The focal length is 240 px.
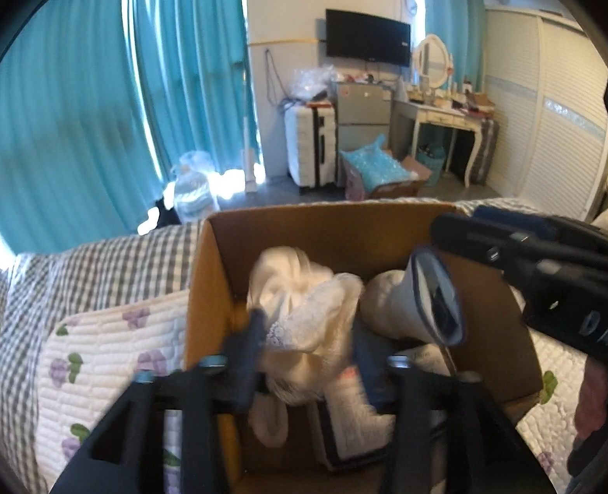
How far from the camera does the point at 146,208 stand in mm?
1509

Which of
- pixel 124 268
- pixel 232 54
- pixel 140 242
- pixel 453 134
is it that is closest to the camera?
pixel 124 268

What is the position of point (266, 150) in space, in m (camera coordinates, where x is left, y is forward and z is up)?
(0.309, 1.850, 0.790)

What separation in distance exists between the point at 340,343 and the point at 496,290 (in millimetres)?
140

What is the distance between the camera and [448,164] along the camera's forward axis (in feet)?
6.563

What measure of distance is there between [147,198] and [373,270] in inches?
72.64

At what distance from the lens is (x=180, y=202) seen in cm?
124.5

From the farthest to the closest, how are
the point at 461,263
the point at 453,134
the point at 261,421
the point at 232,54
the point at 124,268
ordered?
the point at 453,134 > the point at 232,54 > the point at 124,268 > the point at 461,263 > the point at 261,421

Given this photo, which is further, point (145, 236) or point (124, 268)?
point (145, 236)

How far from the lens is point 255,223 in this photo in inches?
6.60

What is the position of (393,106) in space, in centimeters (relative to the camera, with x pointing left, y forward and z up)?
(-71.7, 160.3, 114.0)

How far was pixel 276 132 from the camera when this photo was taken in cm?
175.2

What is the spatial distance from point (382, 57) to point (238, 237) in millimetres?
2025

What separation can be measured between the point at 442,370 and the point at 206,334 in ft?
0.566

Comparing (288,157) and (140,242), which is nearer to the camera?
(140,242)

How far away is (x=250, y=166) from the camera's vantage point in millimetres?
1828

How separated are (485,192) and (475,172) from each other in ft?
0.707

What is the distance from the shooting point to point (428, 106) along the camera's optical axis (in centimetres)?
138.7

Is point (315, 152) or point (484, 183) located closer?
point (315, 152)

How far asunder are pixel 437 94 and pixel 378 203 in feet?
6.904

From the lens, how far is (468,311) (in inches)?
6.79

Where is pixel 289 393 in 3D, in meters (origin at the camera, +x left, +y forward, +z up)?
(0.008, 0.111, -0.078)

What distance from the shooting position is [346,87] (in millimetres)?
1285
